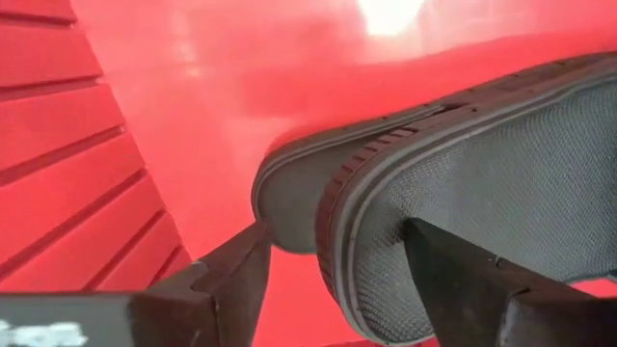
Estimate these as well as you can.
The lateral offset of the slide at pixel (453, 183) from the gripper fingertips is 4 centimeters to the right.
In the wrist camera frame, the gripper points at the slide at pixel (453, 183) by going up.
